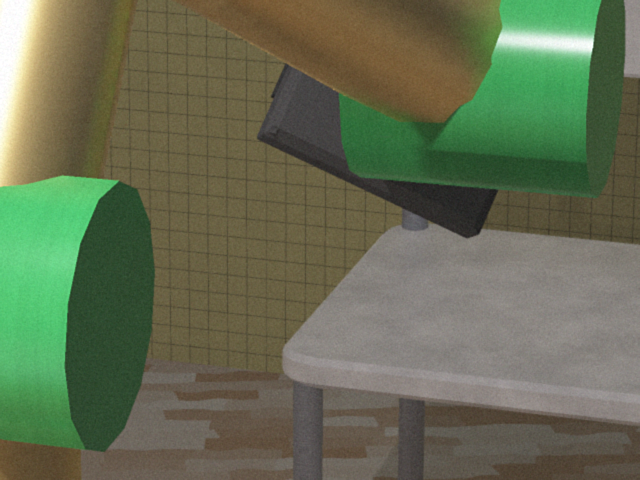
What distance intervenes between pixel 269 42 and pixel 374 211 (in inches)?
108.59

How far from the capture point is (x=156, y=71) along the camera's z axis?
377.0 cm

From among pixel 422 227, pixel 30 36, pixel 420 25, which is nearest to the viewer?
pixel 30 36

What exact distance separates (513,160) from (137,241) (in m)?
0.19

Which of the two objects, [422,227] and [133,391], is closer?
[133,391]

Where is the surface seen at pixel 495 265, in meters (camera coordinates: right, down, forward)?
(0.177, 0.026, 2.888)

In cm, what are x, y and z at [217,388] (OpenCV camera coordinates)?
(-13.6, 19.7, 380.2)

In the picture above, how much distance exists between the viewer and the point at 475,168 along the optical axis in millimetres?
1039

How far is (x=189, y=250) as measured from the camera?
3.84 meters

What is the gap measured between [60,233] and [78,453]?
0.09m

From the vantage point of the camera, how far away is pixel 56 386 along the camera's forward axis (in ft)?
2.75

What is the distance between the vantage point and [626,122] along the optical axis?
141.83 inches

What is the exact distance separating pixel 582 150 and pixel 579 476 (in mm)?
2546

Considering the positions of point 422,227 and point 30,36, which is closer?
point 30,36

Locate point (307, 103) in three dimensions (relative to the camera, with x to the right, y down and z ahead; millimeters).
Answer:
(-5, -56, 1183)

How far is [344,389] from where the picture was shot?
8.665 feet

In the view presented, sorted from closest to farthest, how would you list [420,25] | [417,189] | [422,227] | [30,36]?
[30,36], [420,25], [417,189], [422,227]

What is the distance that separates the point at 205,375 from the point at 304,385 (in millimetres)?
1200

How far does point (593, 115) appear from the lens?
1.03 meters

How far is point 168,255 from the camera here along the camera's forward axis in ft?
12.63

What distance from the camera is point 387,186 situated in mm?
1190

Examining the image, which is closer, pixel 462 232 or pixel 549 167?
pixel 549 167

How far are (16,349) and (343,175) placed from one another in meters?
0.38
